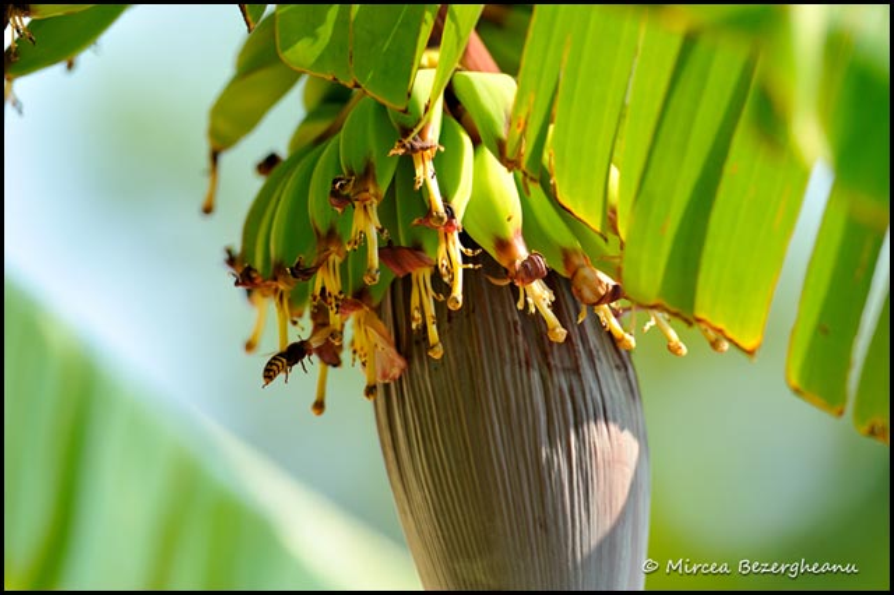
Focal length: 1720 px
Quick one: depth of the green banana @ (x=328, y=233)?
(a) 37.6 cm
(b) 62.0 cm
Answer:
b
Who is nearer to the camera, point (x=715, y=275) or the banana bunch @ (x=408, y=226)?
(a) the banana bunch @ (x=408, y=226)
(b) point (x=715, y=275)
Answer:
b
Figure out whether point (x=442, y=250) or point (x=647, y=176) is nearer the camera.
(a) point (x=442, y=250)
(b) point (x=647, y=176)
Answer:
b
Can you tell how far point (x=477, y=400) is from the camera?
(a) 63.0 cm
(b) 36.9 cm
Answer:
a
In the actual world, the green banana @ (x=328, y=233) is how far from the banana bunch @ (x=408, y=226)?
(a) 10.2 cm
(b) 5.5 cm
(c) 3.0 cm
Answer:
c
